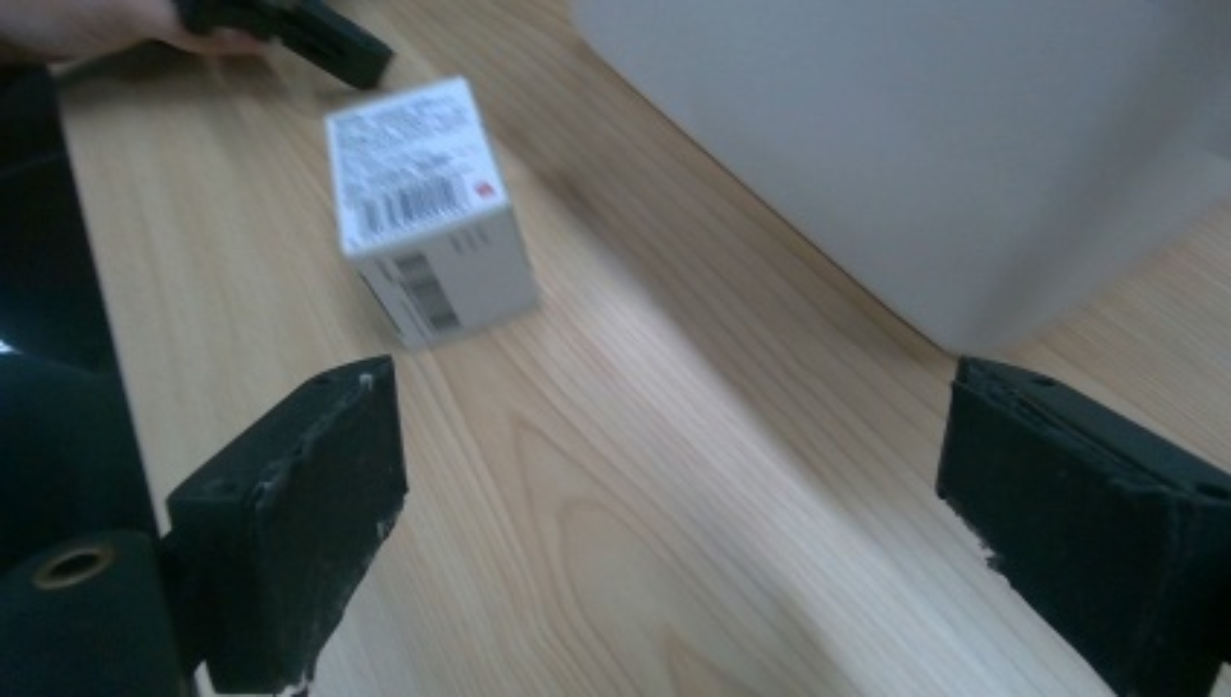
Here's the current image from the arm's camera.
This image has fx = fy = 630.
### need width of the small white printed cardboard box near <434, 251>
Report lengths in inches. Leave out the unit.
1.8

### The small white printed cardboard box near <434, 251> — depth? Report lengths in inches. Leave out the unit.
6.8

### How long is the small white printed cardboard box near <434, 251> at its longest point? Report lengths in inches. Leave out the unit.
3.0

